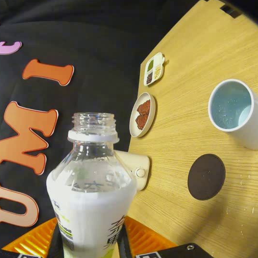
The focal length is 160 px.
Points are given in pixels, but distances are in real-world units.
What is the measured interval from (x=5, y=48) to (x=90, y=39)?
63.1cm

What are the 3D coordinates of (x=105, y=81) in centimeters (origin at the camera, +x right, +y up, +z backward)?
(-11.8, 30.5, -84.5)

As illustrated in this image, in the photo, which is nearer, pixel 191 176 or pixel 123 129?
pixel 191 176

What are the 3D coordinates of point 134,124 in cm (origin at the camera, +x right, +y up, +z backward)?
(2.5, 2.3, -72.3)

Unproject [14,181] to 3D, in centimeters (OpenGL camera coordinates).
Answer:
(-57.3, -30.0, -60.3)

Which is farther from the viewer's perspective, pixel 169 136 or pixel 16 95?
pixel 16 95

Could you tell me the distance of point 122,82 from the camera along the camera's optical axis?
87.2 cm

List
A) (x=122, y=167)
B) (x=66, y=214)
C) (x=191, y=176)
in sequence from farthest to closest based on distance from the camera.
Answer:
(x=191, y=176), (x=122, y=167), (x=66, y=214)

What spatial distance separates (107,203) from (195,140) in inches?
12.98

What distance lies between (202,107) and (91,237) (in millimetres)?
384

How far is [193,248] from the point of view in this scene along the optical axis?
63 mm

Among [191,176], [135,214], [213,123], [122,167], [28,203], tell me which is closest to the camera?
[122,167]

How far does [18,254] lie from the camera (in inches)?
1.67

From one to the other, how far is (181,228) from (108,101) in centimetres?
72.9

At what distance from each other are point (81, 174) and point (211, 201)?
10.59 inches

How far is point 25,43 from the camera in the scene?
2.547 feet

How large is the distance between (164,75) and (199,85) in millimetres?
260

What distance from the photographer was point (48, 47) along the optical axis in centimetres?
80.6

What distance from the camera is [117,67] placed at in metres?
0.886

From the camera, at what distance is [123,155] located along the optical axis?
1.478ft

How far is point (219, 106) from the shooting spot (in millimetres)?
222

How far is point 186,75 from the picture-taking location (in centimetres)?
46.1

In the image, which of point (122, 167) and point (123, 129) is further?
point (123, 129)
